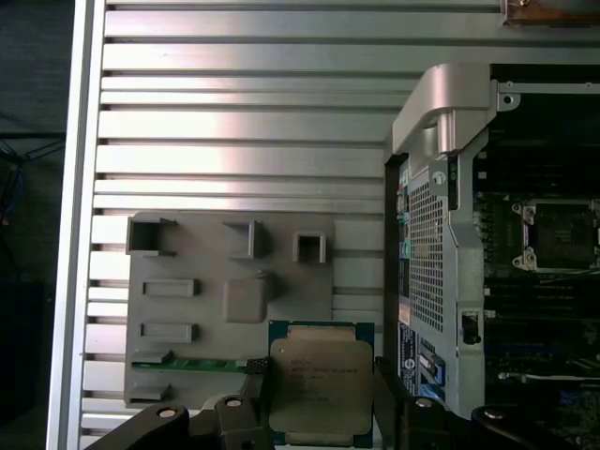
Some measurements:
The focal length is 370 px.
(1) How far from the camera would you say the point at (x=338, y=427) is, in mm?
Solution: 150 mm
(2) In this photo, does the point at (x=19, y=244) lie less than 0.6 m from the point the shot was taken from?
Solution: nope
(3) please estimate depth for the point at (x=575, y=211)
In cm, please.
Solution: 37.3 cm
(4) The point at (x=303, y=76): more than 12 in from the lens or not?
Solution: yep
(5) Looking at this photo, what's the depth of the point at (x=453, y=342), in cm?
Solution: 23.2 cm
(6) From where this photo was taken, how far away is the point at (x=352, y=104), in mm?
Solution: 412 mm
